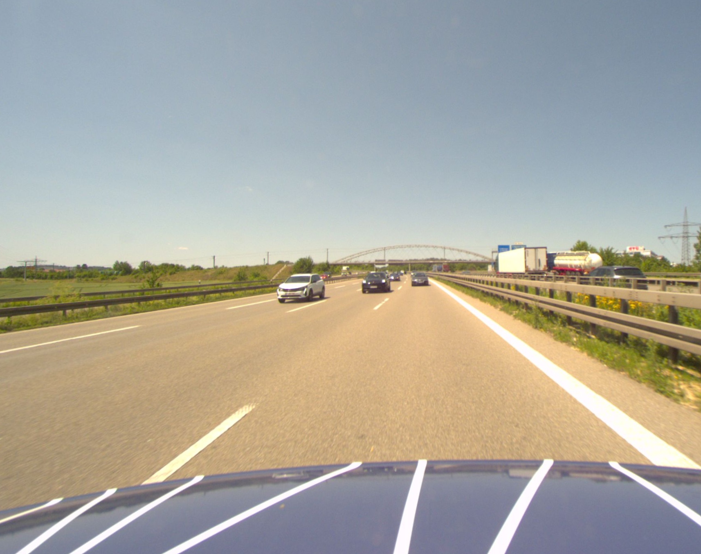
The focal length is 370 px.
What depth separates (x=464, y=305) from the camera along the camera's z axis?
16.6 meters

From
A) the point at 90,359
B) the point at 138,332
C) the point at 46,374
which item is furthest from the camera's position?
the point at 138,332

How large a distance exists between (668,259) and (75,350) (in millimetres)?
62159

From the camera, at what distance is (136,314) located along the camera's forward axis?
2006 cm

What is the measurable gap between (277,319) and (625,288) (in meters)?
12.0

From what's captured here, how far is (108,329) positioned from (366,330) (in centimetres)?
970

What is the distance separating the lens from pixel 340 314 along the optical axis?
51.7ft

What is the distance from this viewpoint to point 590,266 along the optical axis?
3302 centimetres

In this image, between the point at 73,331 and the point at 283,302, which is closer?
the point at 73,331

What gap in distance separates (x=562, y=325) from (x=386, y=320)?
19.1 feet

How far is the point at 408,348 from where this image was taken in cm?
797

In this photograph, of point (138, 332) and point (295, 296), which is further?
point (295, 296)

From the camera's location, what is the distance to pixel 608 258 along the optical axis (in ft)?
103

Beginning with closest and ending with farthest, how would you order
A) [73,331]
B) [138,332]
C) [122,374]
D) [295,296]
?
[122,374]
[138,332]
[73,331]
[295,296]

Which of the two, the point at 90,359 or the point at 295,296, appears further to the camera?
the point at 295,296

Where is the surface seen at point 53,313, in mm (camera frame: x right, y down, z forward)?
(-11038, 1388, 16901)

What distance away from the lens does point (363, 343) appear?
902cm

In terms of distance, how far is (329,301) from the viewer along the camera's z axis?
22603 mm

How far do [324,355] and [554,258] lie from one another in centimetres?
3674

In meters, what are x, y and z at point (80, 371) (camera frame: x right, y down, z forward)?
(-4.93, 1.78, 8.21)

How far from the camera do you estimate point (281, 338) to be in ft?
34.4

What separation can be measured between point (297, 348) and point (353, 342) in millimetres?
1303

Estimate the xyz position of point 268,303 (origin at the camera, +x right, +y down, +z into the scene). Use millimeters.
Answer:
(-4637, 1576, 23839)
